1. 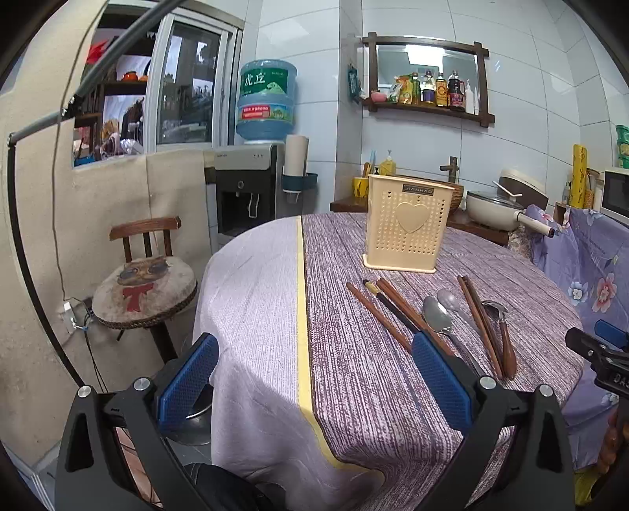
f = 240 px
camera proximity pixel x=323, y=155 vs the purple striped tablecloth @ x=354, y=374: the purple striped tablecloth @ x=354, y=374
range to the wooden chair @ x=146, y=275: 0.550 metres
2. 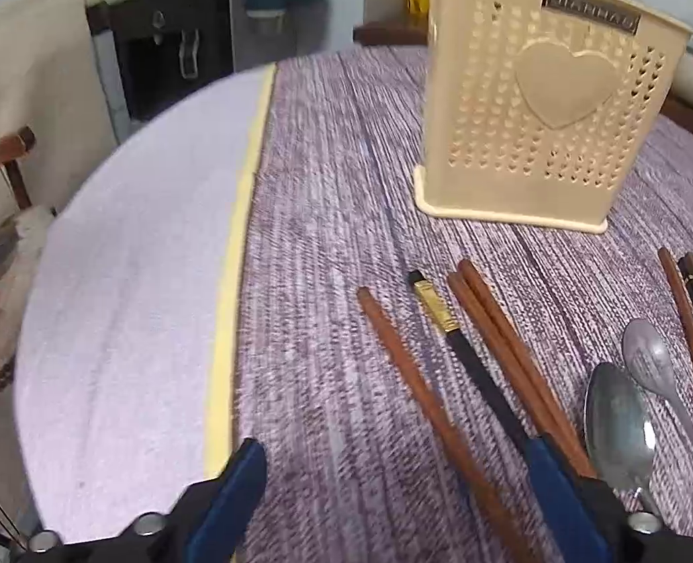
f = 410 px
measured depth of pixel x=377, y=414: 0.157 metres
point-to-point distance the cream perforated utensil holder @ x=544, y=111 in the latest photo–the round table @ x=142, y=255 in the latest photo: 0.241 metres
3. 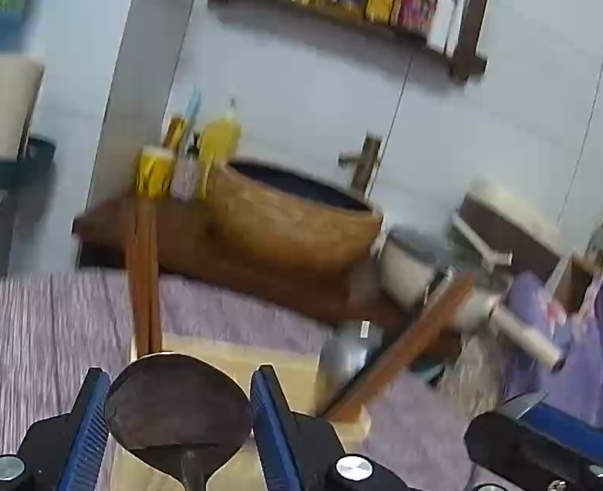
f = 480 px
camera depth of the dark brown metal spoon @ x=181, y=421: 0.108 metres
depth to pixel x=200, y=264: 0.830 metres
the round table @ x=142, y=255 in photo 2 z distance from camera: 0.231 metres
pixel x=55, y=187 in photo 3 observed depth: 0.862 metres
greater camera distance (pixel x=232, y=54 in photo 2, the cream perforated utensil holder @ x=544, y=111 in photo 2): pixel x=232, y=54 in photo 2
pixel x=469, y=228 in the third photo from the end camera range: 0.806 metres
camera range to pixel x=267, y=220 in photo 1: 0.961 metres
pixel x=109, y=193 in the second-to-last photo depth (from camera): 0.288 metres
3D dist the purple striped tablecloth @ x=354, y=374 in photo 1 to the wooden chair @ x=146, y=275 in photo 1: 0.618 metres
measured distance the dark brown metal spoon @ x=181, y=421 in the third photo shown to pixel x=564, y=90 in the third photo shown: 1.442 metres
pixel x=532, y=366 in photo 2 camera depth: 0.163 metres
